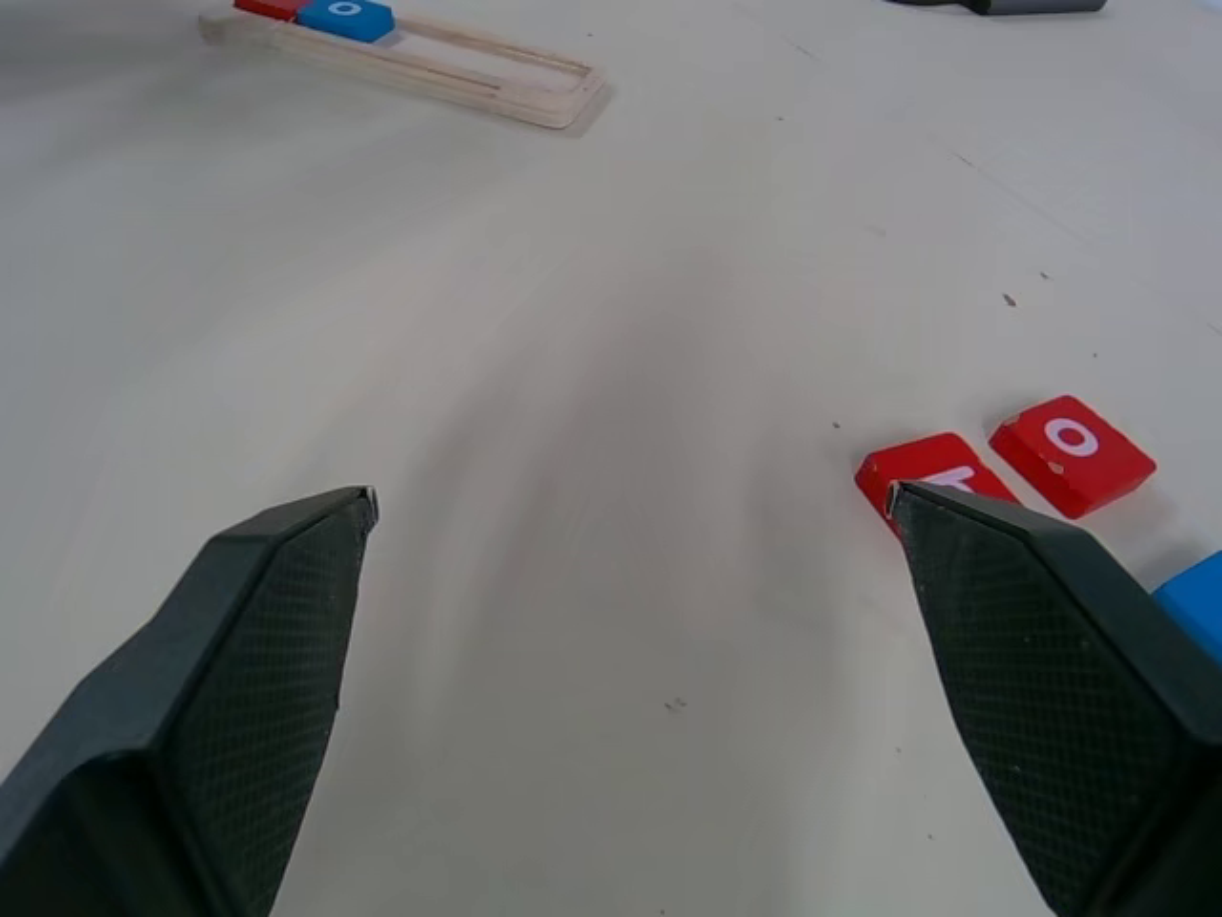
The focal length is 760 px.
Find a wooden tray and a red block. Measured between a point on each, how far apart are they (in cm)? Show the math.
Wooden tray: at (524, 85), depth ≈ 30.6 cm
Red block: at (1058, 444), depth ≈ 19.3 cm
Gap across the image ≈ 21.1 cm
Depth gap = 30.6 − 19.3 = 11.3 cm
Distance = √(gap across the image² + depth gap²) = √(21.1² + 11.3²) = 23.9 cm
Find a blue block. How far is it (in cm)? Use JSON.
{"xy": [1190, 597], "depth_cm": 16.6}
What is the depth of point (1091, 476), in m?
0.187
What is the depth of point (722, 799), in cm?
13.7
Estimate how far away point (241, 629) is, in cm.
6.5
